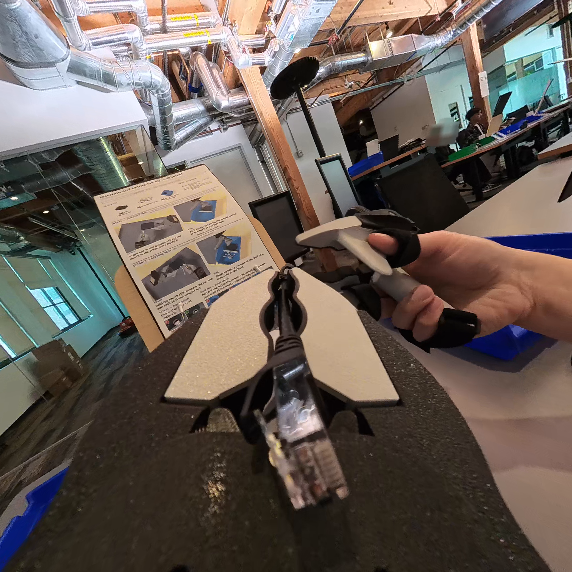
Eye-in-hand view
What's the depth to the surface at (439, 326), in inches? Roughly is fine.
The depth is 7 in.
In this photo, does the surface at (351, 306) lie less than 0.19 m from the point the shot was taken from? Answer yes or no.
Yes.
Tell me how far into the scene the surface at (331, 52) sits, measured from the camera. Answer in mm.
Around 4191 mm.
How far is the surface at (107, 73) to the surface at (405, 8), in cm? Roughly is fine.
Somewhere around 476 cm.
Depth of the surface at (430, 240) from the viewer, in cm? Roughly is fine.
20 cm.
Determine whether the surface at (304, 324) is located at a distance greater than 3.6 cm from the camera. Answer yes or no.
Yes.
